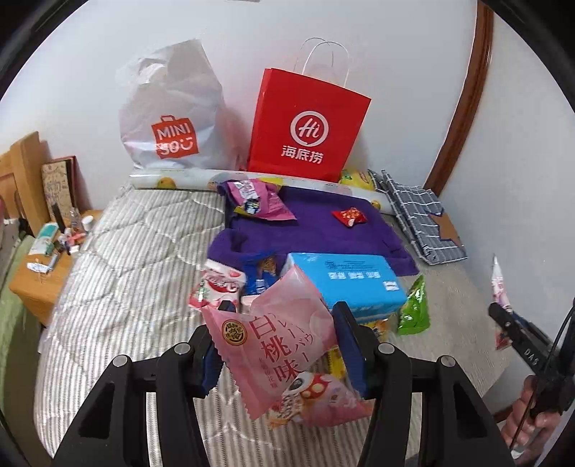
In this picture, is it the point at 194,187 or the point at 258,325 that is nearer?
the point at 258,325

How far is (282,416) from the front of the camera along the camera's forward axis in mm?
140

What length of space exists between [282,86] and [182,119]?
203mm

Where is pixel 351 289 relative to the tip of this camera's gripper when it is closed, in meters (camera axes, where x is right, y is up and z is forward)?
(0.079, -0.012, 0.114)

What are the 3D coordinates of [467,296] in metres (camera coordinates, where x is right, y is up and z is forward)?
(0.448, -0.114, 0.392)

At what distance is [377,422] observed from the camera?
4.1 centimetres

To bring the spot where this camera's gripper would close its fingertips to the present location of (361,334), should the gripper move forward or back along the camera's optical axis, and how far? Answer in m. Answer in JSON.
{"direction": "back", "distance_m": 0.048}

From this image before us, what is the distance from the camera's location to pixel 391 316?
0.303 metres

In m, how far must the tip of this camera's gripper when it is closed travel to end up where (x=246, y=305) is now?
0.137

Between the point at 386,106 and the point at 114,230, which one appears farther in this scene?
the point at 386,106

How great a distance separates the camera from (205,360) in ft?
0.230

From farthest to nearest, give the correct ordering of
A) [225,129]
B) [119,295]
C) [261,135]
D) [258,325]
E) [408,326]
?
[261,135] > [225,129] > [408,326] > [119,295] > [258,325]

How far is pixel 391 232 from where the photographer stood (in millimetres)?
413

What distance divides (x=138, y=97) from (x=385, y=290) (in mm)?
501

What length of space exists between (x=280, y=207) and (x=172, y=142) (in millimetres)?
256

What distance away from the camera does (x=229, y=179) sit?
41.2 cm

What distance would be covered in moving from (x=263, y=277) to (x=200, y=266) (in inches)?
3.76

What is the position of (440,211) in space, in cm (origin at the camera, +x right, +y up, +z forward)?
(51.0, 12.5, 58.1)

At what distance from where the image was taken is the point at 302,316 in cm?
10.2

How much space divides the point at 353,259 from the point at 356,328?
209 mm

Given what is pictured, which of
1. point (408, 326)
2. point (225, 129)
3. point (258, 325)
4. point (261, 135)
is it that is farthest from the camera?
point (261, 135)

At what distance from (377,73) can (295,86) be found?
304 millimetres

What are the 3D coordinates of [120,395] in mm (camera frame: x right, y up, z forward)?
(-51, -45, 43)

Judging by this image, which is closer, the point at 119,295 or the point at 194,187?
the point at 119,295

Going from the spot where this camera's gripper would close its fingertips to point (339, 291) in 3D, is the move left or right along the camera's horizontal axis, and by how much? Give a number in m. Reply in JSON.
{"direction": "right", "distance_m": 0.062}

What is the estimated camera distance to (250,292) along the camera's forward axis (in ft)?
0.864

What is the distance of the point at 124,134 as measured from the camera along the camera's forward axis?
1.054 feet
